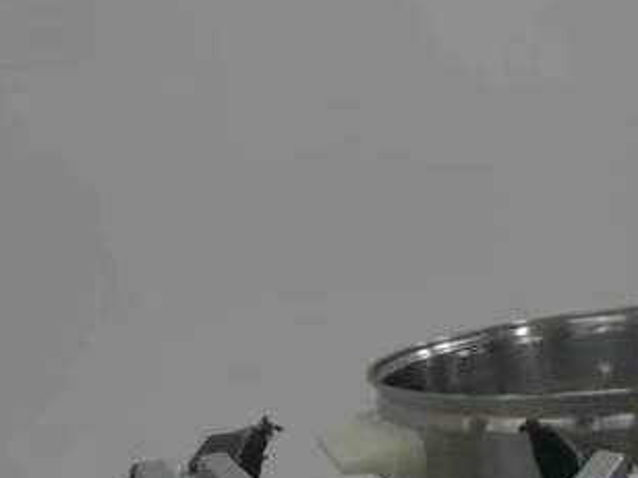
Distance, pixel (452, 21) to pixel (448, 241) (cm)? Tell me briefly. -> I'd say 23.5 centimetres.
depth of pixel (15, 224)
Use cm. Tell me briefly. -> Somewhere near 70.3 centimetres.
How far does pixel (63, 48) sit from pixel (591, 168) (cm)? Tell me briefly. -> It's about 57.1 centimetres.
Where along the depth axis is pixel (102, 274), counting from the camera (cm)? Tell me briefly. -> That's 71.2 centimetres.
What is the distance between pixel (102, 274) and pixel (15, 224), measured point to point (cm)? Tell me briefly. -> Best guess: 9.7 centimetres.
